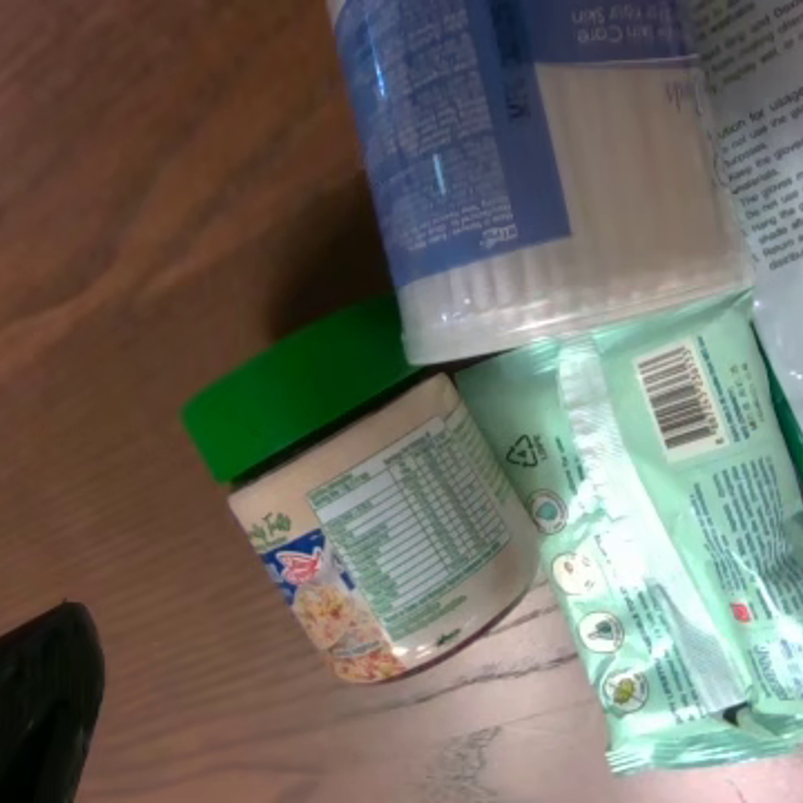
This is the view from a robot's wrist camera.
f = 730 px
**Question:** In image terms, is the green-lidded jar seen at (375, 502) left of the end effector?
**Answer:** Yes

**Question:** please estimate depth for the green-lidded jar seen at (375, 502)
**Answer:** 16.5 cm

